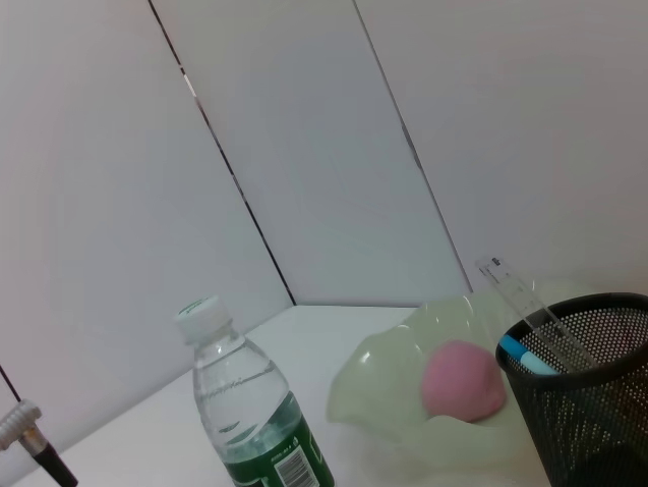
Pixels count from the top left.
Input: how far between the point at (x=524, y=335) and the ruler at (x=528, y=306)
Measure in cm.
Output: Estimated: 1.7 centimetres.
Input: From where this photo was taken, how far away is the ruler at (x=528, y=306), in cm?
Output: Close to 34.0 centimetres.
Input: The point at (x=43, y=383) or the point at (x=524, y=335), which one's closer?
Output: That's the point at (x=524, y=335).
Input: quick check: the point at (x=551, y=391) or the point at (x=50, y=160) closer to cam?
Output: Looks like the point at (x=551, y=391).
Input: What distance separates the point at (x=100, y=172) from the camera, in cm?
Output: Approximately 86.0 centimetres.
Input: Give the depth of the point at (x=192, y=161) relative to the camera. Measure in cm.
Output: Its depth is about 93.0 centimetres.
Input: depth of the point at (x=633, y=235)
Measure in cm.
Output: 49.3 centimetres, roughly.
